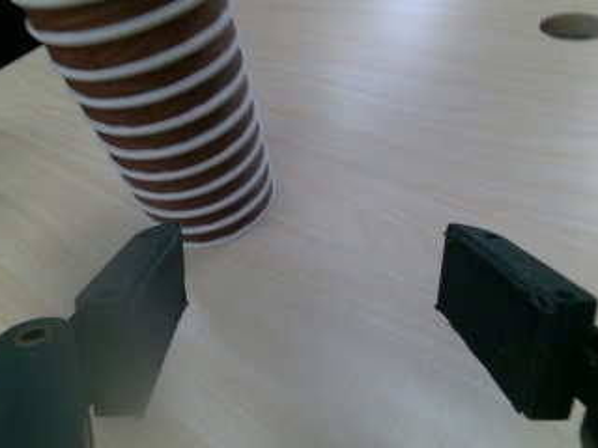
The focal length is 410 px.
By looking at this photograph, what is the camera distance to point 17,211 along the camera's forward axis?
29.0 cm

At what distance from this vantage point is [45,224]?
0.28 metres

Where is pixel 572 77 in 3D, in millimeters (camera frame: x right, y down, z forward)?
(197, -106, 302)

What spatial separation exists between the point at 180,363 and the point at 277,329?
51 millimetres

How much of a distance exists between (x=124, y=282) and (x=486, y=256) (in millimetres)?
71

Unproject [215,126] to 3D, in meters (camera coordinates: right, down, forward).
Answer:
(-0.040, -0.047, 0.193)

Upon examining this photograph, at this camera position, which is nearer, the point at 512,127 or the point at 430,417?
the point at 430,417

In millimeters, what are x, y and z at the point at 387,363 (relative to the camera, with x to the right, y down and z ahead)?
(40, 63, 185)

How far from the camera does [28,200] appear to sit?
29.7cm

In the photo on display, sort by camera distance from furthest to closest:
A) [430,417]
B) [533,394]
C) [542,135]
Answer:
1. [542,135]
2. [430,417]
3. [533,394]

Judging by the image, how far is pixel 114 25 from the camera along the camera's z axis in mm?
145

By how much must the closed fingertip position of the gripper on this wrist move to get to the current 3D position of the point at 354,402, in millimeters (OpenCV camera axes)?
(21, 70, 63)

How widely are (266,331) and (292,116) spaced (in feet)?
0.59

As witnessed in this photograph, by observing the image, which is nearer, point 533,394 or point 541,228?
point 533,394

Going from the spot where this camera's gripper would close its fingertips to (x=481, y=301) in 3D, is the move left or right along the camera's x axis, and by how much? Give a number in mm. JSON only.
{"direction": "right", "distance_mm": 35}

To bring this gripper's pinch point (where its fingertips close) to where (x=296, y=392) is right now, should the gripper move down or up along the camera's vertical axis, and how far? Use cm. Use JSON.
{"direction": "down", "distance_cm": 6.9}

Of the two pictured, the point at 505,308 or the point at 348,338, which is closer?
the point at 505,308

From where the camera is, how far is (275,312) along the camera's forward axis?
0.21 metres

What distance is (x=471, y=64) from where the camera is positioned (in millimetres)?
332

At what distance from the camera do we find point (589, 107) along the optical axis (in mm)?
279

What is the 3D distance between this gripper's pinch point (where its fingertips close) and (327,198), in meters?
0.15

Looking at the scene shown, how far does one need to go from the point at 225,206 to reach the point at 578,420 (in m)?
0.18

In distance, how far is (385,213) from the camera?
0.24 meters

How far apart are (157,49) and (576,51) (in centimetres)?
32.3

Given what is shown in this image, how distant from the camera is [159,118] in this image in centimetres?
17.6

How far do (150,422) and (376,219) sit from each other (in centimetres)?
15.8

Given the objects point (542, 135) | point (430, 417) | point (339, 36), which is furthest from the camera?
point (339, 36)
